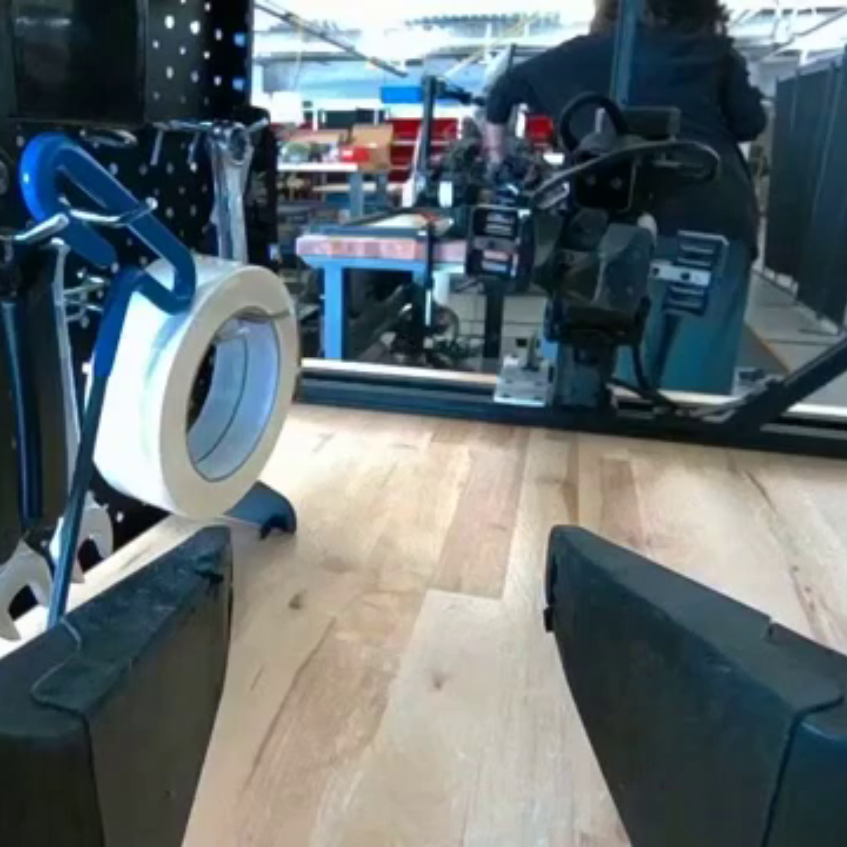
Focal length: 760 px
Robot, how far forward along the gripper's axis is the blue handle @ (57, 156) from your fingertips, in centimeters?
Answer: About 12.9 cm.
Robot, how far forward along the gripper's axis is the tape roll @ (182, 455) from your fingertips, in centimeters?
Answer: About 19.5 cm.
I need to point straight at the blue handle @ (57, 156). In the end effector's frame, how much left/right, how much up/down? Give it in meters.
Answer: It's 0.088 m left and 0.055 m up.
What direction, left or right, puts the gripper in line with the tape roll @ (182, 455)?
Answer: Easy: left.
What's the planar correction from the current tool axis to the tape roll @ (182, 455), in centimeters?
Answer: Move 7.2 cm left and 6.1 cm down.
